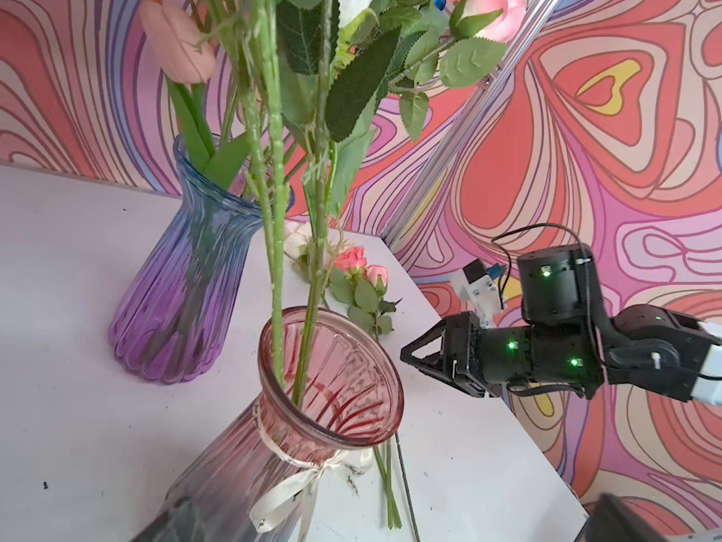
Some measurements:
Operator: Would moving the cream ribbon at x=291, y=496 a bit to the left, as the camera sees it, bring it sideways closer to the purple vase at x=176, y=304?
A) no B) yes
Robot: B)
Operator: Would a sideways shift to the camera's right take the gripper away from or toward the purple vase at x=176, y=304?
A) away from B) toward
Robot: A)
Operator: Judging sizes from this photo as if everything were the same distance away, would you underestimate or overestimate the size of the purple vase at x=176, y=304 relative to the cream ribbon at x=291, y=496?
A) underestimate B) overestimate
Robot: A)
